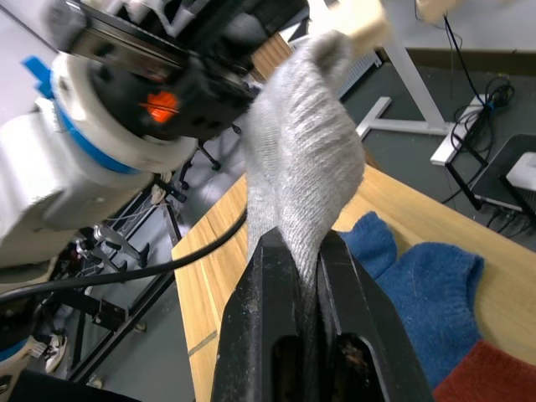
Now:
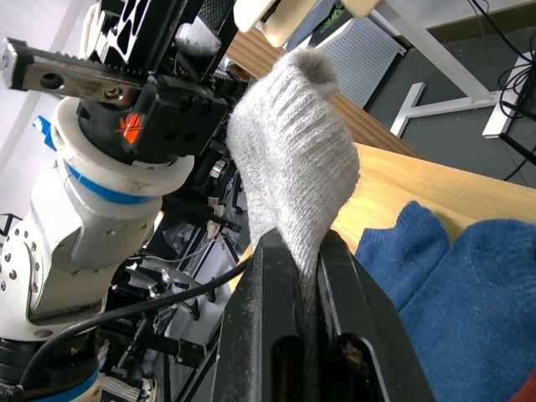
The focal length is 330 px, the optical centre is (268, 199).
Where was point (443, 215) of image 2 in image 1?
[395, 230]
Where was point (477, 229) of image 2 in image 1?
[424, 248]
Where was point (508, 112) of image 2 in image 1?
[456, 144]
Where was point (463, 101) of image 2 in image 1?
[421, 125]
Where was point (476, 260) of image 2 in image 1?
[418, 275]
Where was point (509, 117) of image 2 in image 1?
[455, 149]
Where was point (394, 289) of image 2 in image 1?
hidden
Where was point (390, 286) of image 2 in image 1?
hidden
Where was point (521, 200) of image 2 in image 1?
[464, 230]
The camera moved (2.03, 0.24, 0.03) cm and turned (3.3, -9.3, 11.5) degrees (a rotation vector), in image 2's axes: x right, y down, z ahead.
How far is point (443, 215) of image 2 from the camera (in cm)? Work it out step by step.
Match in image 1: (395, 230)
Lens distortion: small
Without the rotation = (395, 230) rotated by (-3.3, 9.3, -11.5) degrees = (468, 219)
Shift in x = 468 − 443 = 25 px
Pixels from centre = 468 − 268 = 200 px
Depth = (focal length × move right − pixels from centre × move ahead) ÷ shift = (330 × 2.03 − 200 × 0.03) ÷ 25 = (669.9 − 6) ÷ 25 = 663.9 ÷ 25 = 26.6 cm
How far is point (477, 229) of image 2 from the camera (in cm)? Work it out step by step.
Match in image 1: (424, 248)
Lens distortion: small
Without the rotation = (424, 248) rotated by (-3.3, 9.3, -11.5) degrees = (507, 232)
Shift in x = 507 − 477 = 30 px
Pixels from centre = 507 − 268 = 239 px
Depth = (focal length × move right − pixels from centre × move ahead) ÷ shift = (330 × 2.03 − 239 × 0.03) ÷ 30 = (669.9 − 7.17) ÷ 30 = 662.73 ÷ 30 = 22.1 cm
